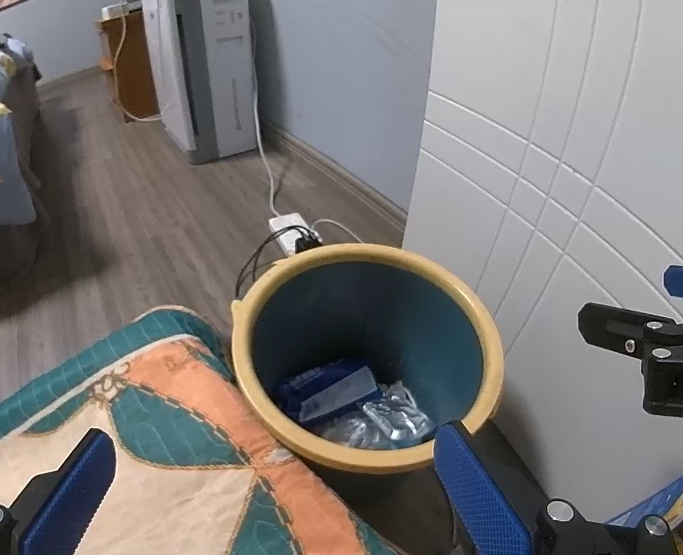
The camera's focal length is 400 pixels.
Q1. Say the depth of the spot at pixel (x=579, y=406). Measure in centimeters.
A1. 42 centimetres

Q2. The spot at pixel (x=524, y=318) and the spot at pixel (x=149, y=519): distance? Measure in centimeters.
A2. 48 centimetres

Q3. If you stretched a string from the spot at pixel (x=44, y=49) straight to the spot at pixel (x=579, y=406), how long would it be? Measure in centimeters.
A3. 360 centimetres

Q4. camera distance: the spot at pixel (x=548, y=169) less than the spot at pixel (x=81, y=52)? (Y/N)
A4. Y

Q5. How much is the distance from the spot at pixel (x=81, y=52) to the spot at pixel (x=246, y=195)? Measure in centimeters.
A5. 269 centimetres

Q6. farther from camera: the spot at pixel (x=44, y=49) than the spot at pixel (x=246, y=195)? (Y/N)
A6. Y

